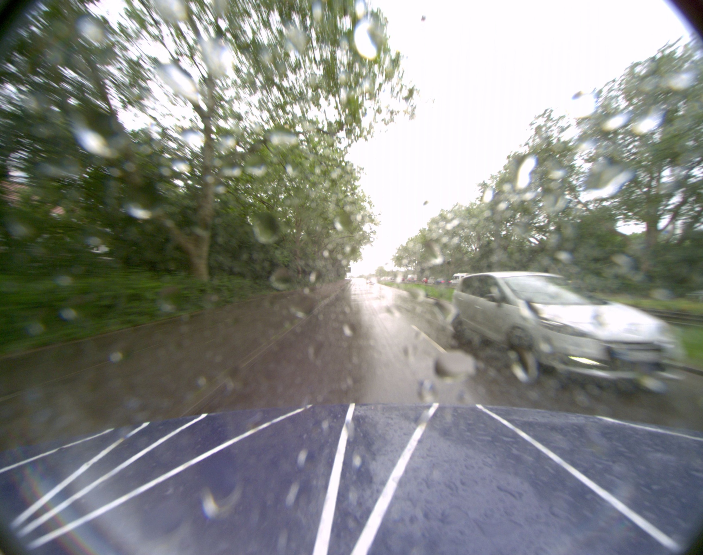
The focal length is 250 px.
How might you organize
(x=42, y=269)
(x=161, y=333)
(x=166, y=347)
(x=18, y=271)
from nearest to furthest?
(x=166, y=347)
(x=161, y=333)
(x=18, y=271)
(x=42, y=269)

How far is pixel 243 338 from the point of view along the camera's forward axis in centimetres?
646

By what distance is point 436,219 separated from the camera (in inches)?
2148

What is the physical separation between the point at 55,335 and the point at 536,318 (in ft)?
31.2

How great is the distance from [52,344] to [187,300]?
4226 millimetres

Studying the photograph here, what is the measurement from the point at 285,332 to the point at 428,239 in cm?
6149

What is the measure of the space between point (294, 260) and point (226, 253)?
10920mm

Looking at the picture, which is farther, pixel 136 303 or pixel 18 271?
pixel 18 271

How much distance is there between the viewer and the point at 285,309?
12.1m

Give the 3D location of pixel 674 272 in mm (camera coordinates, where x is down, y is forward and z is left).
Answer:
(-644, 20975, -27334)

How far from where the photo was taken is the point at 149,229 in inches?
537

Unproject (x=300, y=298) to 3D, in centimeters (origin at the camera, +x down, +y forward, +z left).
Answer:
(130, 1780, 377)

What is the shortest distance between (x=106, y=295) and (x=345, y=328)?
6.35m

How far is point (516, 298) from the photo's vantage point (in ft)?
18.5

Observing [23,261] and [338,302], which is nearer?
[23,261]

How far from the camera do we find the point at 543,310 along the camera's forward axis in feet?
14.1

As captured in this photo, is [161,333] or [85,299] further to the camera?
[161,333]

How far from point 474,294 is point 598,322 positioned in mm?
2157

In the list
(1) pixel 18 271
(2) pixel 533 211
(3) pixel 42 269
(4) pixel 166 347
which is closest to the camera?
(4) pixel 166 347

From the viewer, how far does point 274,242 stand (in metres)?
24.1

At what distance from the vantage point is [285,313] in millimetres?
10782

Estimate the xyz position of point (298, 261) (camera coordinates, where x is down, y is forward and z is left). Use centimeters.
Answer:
(-216, 2847, 631)

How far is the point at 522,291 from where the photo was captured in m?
5.62
